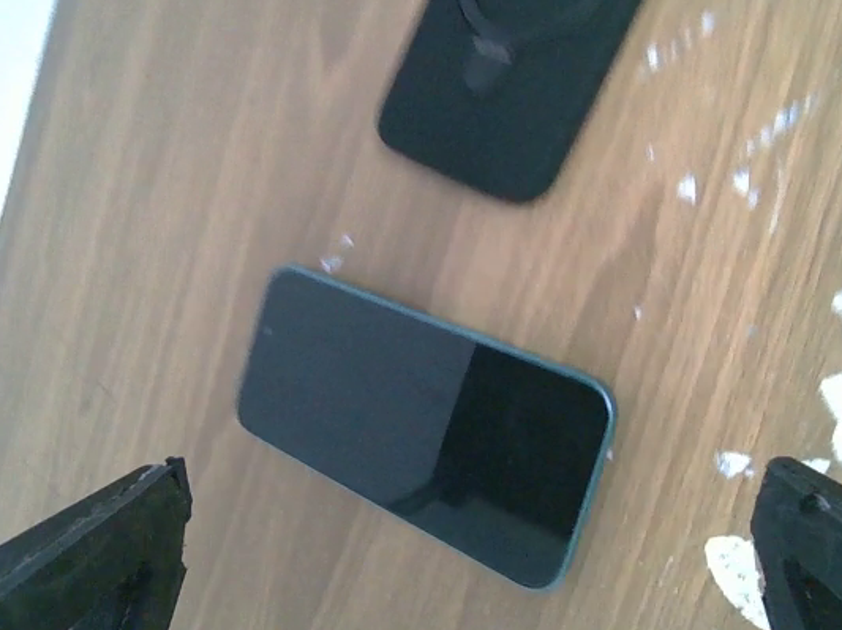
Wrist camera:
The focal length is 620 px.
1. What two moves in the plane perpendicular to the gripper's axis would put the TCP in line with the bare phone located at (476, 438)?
To line the gripper up with the bare phone located at (476, 438) in its own frame, it should move 0.004 m to the right and 0.065 m down.
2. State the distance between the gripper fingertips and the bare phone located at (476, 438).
Looks like 0.112 m.
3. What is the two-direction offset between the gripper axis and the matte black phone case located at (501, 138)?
Go 0.012 m to the right and 0.025 m up.
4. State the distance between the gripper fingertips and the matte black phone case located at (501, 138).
Looks like 0.138 m.
